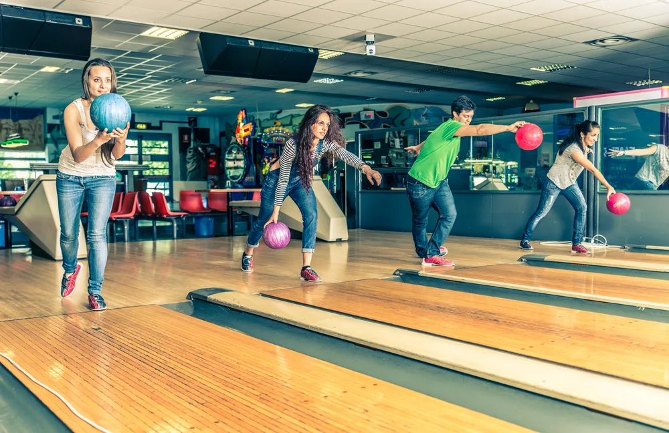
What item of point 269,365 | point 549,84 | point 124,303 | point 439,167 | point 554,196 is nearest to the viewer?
point 269,365

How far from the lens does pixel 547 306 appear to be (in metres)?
3.25

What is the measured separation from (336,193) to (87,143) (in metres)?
10.1

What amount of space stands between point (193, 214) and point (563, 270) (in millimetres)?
7115

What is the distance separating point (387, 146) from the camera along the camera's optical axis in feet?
30.7

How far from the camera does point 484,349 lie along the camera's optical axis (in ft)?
7.82

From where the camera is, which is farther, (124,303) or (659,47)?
(659,47)

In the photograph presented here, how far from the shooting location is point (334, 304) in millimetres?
3410

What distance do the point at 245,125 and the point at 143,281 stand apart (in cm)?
1128

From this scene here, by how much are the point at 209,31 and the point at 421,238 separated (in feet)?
17.8

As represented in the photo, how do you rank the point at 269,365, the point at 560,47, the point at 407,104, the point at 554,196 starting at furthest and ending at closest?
the point at 407,104, the point at 560,47, the point at 554,196, the point at 269,365

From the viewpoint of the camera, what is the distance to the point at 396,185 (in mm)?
9227

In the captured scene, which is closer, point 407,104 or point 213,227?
point 213,227

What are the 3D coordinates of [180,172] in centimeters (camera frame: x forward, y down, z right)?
(1967, -144, -498)

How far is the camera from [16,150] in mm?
16984

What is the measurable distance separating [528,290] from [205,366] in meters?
2.28

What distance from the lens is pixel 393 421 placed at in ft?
5.45

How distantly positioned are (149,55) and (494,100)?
9647 millimetres

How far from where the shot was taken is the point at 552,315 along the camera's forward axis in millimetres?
3010

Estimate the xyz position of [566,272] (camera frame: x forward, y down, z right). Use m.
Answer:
(4.48, 0.42, 1.71)

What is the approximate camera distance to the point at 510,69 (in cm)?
1214

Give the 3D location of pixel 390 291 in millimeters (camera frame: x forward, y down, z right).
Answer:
(3820, 470, 352)

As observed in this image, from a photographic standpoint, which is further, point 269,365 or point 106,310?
point 106,310
